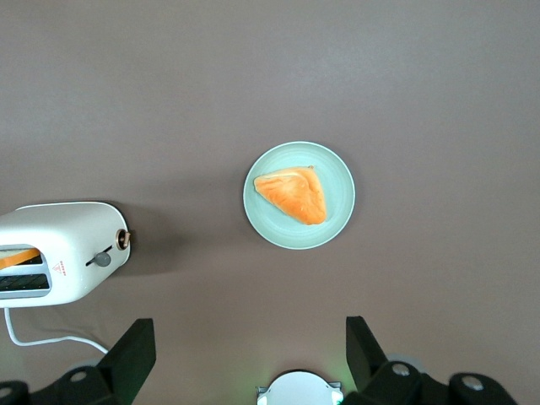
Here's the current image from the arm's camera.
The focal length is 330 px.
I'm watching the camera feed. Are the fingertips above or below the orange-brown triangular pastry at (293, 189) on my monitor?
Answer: below
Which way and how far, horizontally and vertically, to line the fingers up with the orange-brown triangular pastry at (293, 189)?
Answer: 0.040 m right and 0.025 m up
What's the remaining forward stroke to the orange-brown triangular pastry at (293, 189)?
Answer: ~0.404 m
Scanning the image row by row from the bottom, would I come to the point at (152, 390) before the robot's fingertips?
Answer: yes
